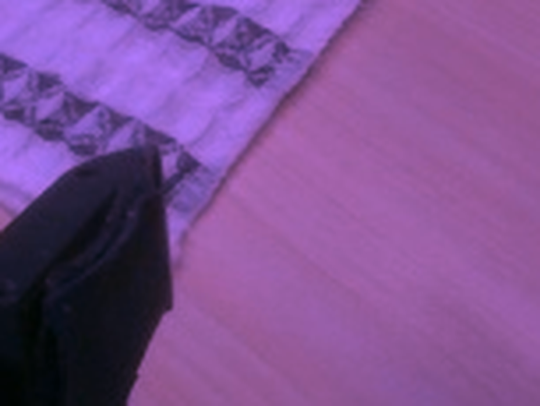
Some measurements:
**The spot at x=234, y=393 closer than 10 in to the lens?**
Yes

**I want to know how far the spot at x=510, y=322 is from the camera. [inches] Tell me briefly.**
Depth: 5.5 in.

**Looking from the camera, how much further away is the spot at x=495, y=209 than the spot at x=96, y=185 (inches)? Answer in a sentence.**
It's 2.4 in deeper.

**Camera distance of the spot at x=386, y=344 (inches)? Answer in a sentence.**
The camera is 5.6 in from the spot at x=386, y=344.

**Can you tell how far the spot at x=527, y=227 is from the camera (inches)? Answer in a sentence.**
It's about 5.8 in away.

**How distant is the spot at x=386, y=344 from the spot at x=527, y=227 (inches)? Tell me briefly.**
About 1.4 in.

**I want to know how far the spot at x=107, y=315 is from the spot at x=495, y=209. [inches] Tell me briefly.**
~3.7 in

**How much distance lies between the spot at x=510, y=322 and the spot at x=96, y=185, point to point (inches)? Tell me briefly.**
Just about 3.4 in.

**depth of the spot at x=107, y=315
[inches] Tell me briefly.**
Around 3.2 in.

